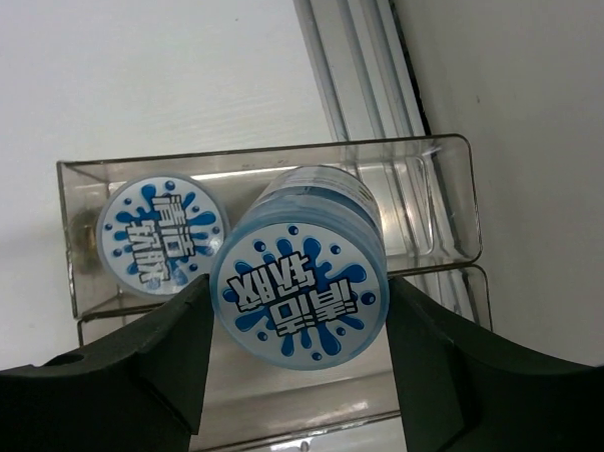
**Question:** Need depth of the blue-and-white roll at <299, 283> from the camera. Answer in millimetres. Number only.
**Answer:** 133

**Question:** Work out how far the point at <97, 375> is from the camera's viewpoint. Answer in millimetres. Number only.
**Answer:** 62

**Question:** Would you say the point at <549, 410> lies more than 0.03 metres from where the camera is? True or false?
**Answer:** True.

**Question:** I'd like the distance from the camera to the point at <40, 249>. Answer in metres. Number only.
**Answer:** 0.249

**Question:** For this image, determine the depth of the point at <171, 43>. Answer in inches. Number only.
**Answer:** 10.6

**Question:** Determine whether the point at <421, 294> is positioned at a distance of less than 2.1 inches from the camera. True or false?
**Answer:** False.

